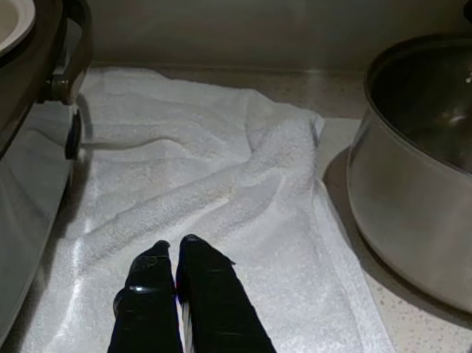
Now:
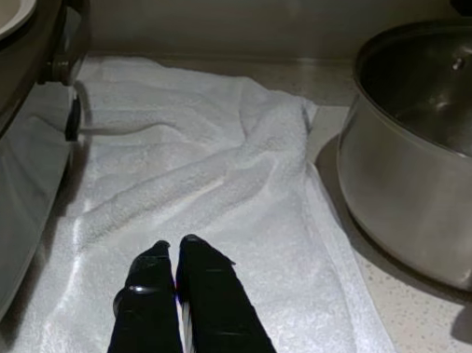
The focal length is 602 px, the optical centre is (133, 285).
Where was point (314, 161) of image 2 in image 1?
[322, 177]
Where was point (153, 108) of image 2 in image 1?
[156, 121]
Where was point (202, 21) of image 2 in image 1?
[206, 31]
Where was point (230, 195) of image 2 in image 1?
[236, 214]
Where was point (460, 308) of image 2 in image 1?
out of view
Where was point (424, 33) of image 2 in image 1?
[438, 47]
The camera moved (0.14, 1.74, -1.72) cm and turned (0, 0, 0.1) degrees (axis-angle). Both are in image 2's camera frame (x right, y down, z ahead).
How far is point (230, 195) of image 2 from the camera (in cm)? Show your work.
Match in image 1: (236, 214)
Lens distortion: small
With the camera's turn undone = (236, 214) rotated by (0, 0, -0.1) degrees = (236, 214)
Disparity in y = 214 - 195 = 19 px
Pixels from centre = 214 - 285 = -71 px
Depth = (focal length * move down - pixels from centre * move ahead) / disparity = (602 * 1.74 - (-71) * (-1.72)) / 19 = (1047.48 - 122.12) / 19 = 925.36 / 19 = 48.7 cm
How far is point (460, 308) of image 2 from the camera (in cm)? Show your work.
Match in image 1: out of view, so can't triangulate
Estimated depth: about 41.5 cm
